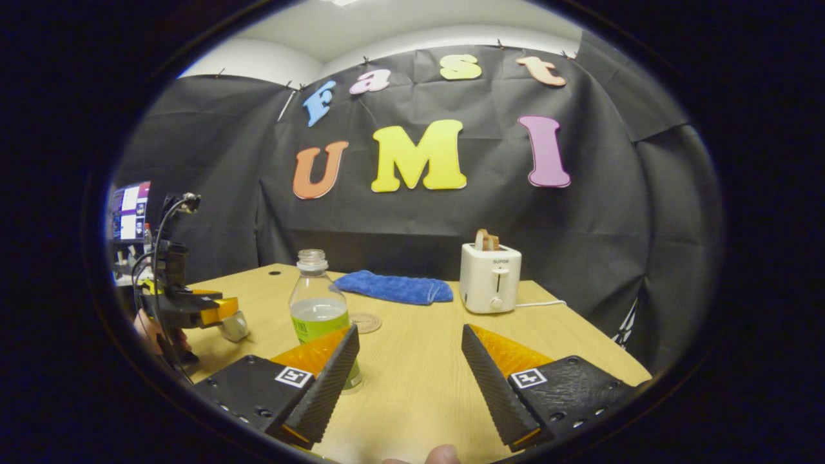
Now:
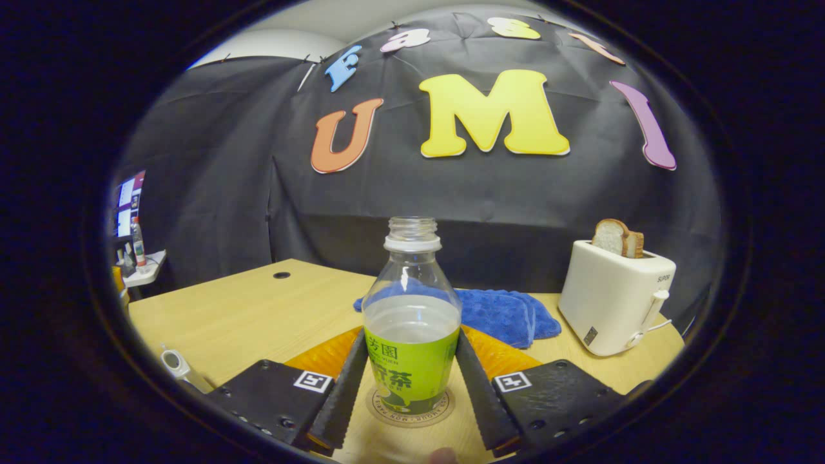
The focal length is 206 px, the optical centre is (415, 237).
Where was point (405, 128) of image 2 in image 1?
[362, 168]
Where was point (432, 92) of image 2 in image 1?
[381, 142]
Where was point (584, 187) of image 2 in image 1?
[475, 208]
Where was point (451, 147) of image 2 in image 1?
[390, 185]
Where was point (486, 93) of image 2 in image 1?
[416, 143]
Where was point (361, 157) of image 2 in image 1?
[332, 189]
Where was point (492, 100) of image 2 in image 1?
[419, 149]
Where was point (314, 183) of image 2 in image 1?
[296, 206]
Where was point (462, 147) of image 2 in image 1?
[397, 186]
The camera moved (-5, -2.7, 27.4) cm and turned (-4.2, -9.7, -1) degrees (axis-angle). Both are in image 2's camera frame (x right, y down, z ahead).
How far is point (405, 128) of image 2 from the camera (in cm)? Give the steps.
In image 1: (362, 168)
Lens distortion: too large to triangulate
Depth by eye ≈ 49.1 cm
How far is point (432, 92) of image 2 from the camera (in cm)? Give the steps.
In image 1: (381, 142)
Lens distortion: too large to triangulate
Depth by eye ≈ 44.4 cm
